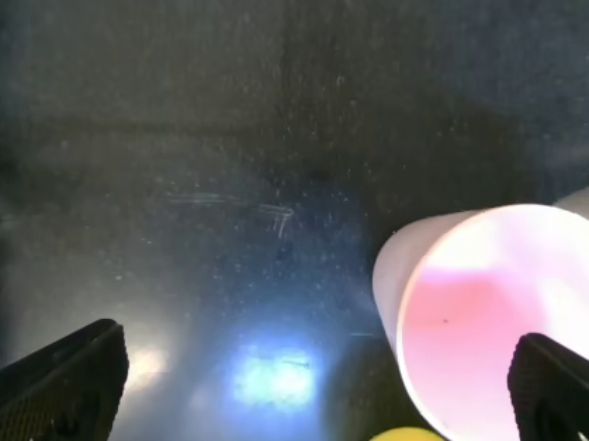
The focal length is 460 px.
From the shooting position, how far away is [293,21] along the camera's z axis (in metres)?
0.195

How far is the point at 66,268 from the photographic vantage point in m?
0.193

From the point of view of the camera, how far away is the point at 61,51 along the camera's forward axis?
187 mm

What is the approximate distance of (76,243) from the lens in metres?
0.193

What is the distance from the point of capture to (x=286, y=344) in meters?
0.205

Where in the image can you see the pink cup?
(516, 320)

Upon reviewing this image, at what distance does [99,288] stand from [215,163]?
0.073 m

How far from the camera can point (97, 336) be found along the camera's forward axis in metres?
0.090

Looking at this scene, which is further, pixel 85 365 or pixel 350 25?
pixel 350 25

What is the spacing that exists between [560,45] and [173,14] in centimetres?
17.5

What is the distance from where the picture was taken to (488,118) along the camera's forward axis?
20.8cm

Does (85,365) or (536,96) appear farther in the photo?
(536,96)

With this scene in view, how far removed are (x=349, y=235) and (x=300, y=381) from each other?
0.070 meters

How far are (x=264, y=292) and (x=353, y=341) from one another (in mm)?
47

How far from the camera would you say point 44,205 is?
0.626 feet

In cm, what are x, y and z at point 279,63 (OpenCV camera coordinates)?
(-0.7, -6.8, 19.6)

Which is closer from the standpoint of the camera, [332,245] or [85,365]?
[85,365]

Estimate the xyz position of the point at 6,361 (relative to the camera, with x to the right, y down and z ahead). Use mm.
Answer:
(-123, 60, 194)
